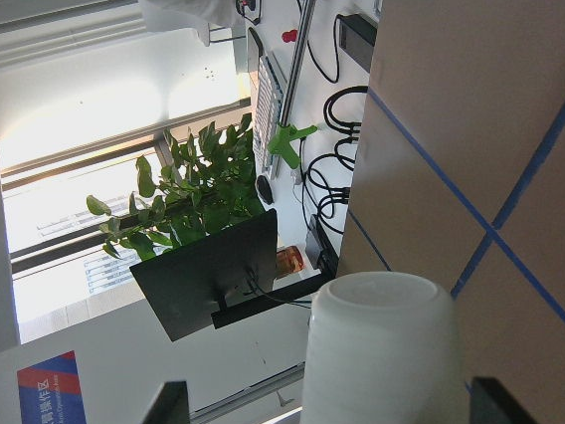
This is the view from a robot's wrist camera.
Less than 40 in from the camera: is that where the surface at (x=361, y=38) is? yes
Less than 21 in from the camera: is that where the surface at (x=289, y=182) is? no
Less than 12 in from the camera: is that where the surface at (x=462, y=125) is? no
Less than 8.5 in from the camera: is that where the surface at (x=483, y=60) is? no
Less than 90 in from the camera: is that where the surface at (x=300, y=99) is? yes
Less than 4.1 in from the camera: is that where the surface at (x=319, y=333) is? no
